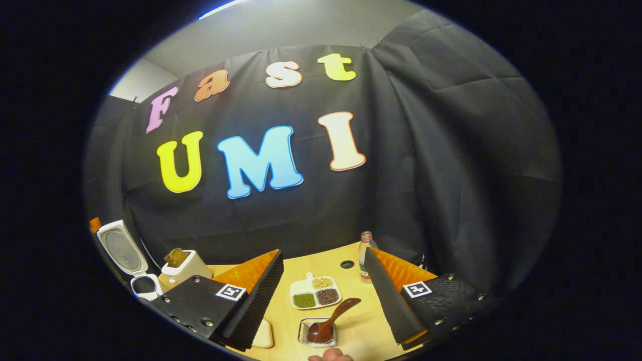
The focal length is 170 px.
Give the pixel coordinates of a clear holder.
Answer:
(304, 334)

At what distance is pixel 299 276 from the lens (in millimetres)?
487

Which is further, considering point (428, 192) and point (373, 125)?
point (373, 125)

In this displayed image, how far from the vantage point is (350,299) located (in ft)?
1.110

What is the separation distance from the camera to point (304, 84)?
0.648 m

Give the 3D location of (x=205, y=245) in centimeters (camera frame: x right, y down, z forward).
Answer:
(-57.6, 34.6, 57.9)

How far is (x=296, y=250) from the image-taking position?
0.667m

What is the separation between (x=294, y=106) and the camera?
25.34 inches

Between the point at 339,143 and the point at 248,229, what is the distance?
0.586m

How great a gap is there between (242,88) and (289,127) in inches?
14.33

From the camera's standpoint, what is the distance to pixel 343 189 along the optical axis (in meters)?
0.691

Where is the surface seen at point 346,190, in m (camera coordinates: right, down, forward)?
(0.108, 0.033, 0.693)

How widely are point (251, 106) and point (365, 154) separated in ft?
1.925

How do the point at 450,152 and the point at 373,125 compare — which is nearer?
the point at 450,152

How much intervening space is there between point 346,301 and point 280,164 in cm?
61.3

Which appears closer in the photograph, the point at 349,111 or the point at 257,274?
the point at 257,274

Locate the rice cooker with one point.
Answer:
(128, 260)

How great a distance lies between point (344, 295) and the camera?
1.186ft

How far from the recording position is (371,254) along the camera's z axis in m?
0.123
